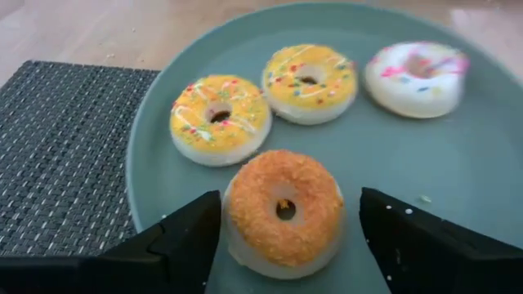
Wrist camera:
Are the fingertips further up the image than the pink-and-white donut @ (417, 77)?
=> No.
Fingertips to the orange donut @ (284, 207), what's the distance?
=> The distance from the fingertips to the orange donut @ (284, 207) is 0.4 in.
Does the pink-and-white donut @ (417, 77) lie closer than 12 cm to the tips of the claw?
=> yes
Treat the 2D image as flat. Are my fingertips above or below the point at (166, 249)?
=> In the 2D image, the fingertips are above the point at (166, 249).
